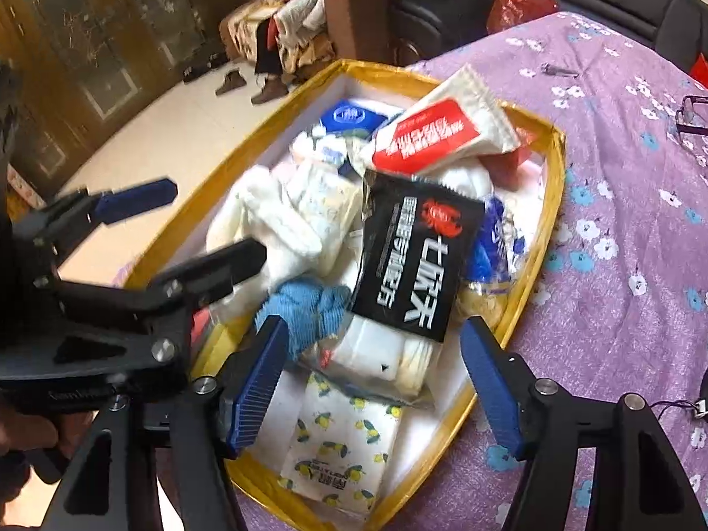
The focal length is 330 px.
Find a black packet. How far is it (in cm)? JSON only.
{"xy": [420, 229], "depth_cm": 16.1}
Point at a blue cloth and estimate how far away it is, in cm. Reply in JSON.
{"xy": [312, 307], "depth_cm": 17.2}
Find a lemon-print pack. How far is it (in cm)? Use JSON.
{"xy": [341, 443], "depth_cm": 14.2}
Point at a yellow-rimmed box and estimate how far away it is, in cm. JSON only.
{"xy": [426, 431], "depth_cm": 16.2}
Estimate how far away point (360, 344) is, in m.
0.136
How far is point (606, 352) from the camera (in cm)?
16.6
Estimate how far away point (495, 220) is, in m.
0.193
